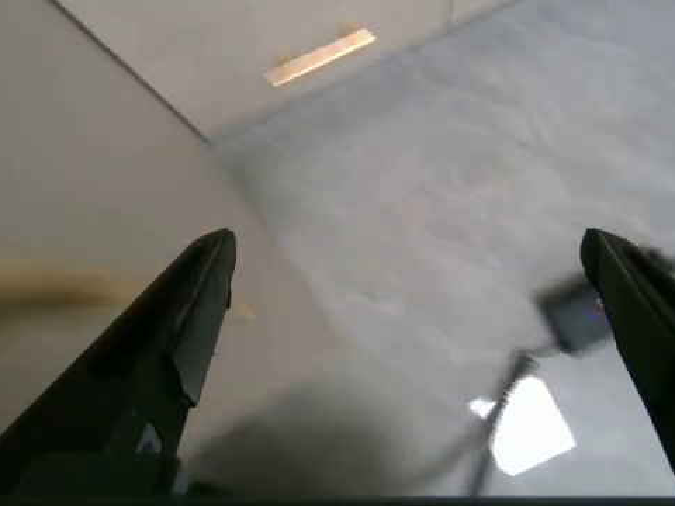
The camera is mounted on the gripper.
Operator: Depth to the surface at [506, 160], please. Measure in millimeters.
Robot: 721 millimeters
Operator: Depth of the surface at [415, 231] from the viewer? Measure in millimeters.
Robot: 730 millimeters
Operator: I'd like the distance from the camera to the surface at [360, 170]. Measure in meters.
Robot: 0.748 meters
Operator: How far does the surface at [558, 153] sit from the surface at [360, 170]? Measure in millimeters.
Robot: 319 millimeters
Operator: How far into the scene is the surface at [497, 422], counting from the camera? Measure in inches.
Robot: 27.0 inches
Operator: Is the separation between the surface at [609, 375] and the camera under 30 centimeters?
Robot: nope
